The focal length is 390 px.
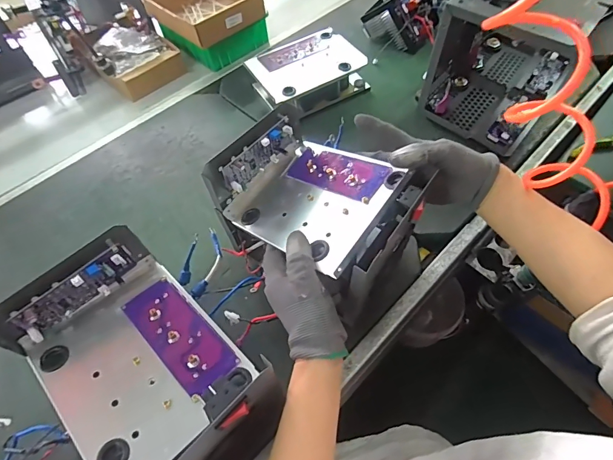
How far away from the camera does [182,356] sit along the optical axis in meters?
0.399

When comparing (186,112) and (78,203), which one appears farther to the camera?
(186,112)

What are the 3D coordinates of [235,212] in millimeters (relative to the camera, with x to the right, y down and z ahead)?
(-92, -23, 514)

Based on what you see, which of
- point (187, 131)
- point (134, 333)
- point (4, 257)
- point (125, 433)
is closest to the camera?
point (125, 433)

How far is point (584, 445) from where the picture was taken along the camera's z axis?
28.5cm

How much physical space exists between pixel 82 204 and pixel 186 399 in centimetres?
45.9

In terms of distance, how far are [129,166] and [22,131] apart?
30.9 centimetres

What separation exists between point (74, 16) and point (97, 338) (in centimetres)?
82.4

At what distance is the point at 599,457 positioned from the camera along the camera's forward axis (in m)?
0.269

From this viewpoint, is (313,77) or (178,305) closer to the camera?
(178,305)

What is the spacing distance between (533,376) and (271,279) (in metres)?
1.105

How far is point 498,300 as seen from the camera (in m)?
0.616

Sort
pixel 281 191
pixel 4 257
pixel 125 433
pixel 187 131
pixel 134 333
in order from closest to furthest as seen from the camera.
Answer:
1. pixel 125 433
2. pixel 134 333
3. pixel 281 191
4. pixel 4 257
5. pixel 187 131

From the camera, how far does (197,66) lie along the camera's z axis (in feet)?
2.811

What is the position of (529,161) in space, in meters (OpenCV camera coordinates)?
(0.398, -0.123, 0.673)

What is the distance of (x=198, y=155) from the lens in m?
0.724

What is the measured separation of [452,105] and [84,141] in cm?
72.4

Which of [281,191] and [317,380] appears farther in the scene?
[281,191]

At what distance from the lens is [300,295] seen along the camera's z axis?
377mm

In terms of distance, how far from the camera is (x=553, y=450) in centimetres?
30.3

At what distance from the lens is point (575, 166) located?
1.236ft

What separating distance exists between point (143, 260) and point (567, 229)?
1.529 ft

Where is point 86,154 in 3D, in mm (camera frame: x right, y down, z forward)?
(-413, -143, 752)
